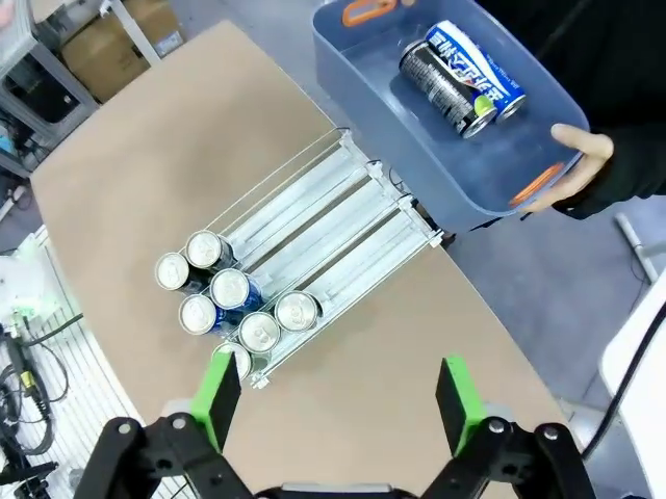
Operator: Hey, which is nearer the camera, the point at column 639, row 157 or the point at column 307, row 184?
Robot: point at column 639, row 157
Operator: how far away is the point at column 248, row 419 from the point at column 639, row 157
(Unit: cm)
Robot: 66.1
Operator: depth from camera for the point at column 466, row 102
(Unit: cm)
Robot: 34.3
